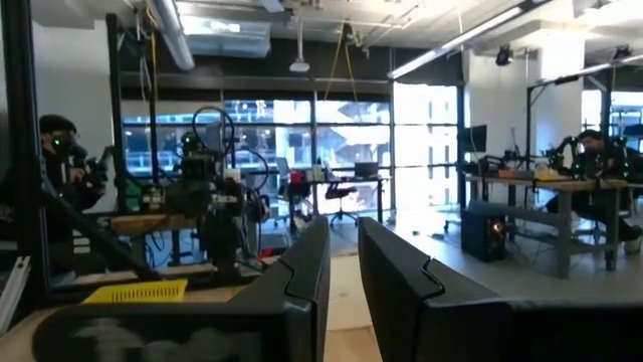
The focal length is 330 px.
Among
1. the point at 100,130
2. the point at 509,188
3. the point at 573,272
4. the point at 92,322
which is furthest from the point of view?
the point at 509,188

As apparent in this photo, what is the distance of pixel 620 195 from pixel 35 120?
395.9cm

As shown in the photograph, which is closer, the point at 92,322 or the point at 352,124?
the point at 92,322

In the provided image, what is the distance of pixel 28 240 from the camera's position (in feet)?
2.04

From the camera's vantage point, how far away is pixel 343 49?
4.73m

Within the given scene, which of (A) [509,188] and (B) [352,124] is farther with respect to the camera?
(B) [352,124]

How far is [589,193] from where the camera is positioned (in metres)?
3.01

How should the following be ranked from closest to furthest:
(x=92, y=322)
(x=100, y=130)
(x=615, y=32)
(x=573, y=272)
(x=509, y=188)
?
(x=92, y=322)
(x=573, y=272)
(x=100, y=130)
(x=509, y=188)
(x=615, y=32)

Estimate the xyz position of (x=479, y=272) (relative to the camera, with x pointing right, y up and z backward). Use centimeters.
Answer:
(144.9, -83.8, -297.1)

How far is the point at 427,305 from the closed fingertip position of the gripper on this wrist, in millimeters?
51

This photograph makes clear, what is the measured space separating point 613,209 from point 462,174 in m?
1.61

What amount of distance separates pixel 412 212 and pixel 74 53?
4.41m

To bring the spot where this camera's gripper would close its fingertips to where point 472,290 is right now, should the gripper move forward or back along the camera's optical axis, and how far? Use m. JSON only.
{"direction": "back", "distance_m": 0.046}

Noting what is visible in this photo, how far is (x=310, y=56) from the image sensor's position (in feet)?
15.23

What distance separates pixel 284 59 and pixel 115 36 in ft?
8.03

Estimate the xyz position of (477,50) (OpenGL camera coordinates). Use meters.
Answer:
(2.200, 1.805, -4.559)

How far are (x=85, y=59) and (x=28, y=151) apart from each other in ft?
10.76

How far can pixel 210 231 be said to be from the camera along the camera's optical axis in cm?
71.9

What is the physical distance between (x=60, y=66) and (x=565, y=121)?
18.652 ft

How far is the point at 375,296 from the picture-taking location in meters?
0.09

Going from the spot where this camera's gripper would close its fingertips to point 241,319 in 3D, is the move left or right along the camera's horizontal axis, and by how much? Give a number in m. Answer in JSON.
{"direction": "left", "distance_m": 0.019}

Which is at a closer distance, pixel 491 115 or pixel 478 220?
pixel 478 220

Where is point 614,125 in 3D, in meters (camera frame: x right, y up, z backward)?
(3.686, 0.684, -4.071)

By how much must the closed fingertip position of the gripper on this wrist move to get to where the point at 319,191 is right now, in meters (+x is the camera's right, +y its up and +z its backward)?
(-0.019, -0.142, -4.423)

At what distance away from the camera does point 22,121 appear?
607 mm

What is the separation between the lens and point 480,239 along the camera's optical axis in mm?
3321

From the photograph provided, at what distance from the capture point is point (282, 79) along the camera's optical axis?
15.021 feet
